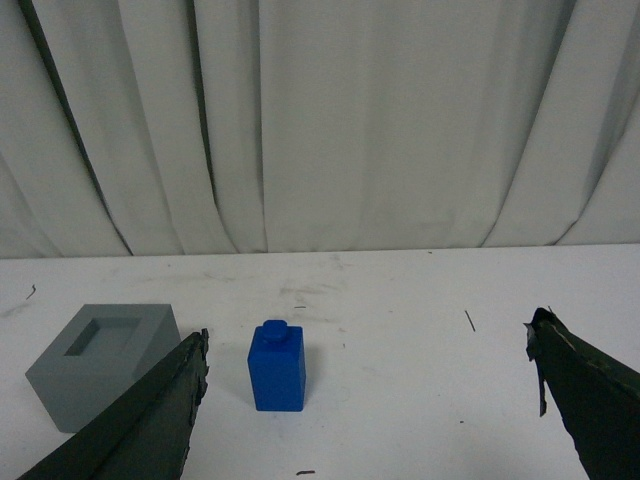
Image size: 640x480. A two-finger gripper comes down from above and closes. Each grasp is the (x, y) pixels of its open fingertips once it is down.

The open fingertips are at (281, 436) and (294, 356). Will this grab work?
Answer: No

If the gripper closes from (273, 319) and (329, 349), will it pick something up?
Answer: No

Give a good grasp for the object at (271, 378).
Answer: [[241, 352], [314, 353]]

